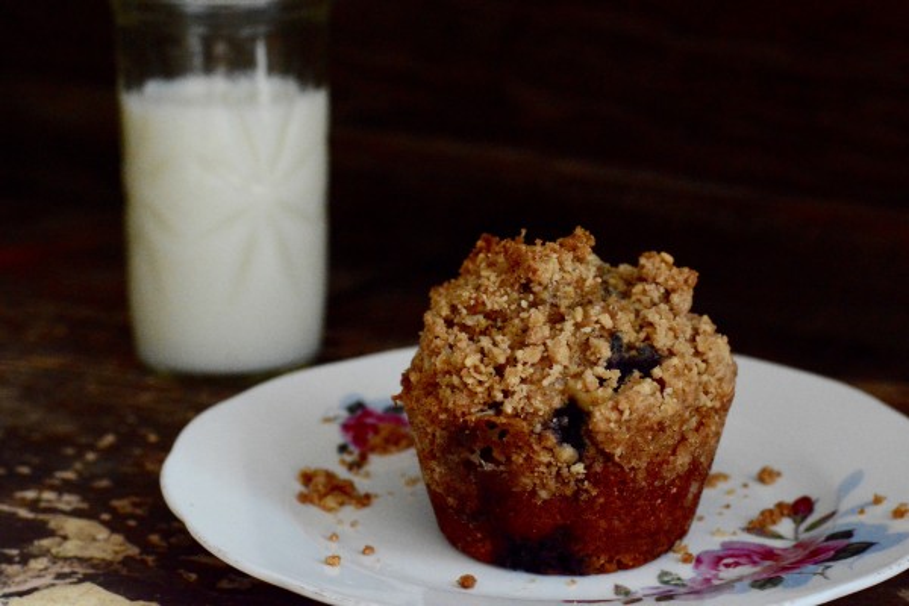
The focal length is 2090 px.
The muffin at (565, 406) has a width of 7.1 cm.
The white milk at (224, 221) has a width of 5.3 cm.
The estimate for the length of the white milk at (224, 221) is 7.8 cm.
